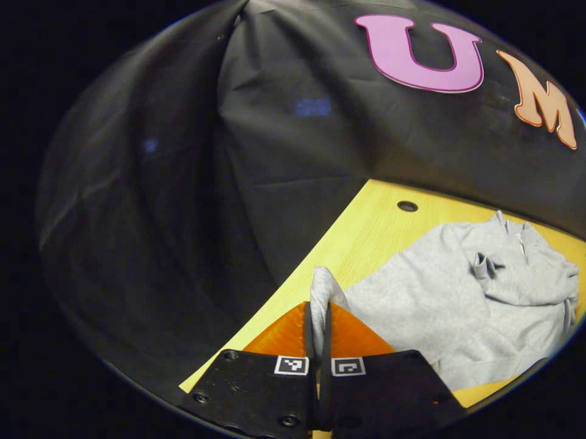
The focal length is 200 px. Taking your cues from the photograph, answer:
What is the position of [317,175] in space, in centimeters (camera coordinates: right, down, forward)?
(6.9, -14.6, 55.1)

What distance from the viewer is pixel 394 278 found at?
0.802ft

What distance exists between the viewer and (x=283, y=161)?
53.8 cm

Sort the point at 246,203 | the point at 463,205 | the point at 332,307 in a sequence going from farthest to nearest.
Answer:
the point at 246,203, the point at 463,205, the point at 332,307

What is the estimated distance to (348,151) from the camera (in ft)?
1.628

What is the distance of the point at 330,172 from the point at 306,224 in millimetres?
213

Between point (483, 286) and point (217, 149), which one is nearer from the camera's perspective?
point (483, 286)

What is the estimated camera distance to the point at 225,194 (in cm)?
57.8

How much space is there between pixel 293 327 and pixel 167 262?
450 mm

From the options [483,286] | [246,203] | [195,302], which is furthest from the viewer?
[246,203]

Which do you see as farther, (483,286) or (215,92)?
(215,92)

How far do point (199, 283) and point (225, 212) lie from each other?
0.260 meters

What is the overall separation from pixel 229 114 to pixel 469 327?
0.712 meters

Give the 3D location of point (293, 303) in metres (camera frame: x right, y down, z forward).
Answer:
(-0.002, 0.135, 0.255)

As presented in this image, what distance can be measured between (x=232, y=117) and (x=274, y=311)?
0.537 m

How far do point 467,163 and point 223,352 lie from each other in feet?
1.957

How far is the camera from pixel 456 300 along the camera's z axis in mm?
174

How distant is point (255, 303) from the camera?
2.508ft

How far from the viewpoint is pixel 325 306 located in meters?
0.126

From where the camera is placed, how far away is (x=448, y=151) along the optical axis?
0.348 m

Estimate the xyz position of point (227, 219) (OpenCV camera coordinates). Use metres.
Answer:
(-0.212, 0.001, 0.604)

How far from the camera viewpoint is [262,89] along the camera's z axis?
405 millimetres
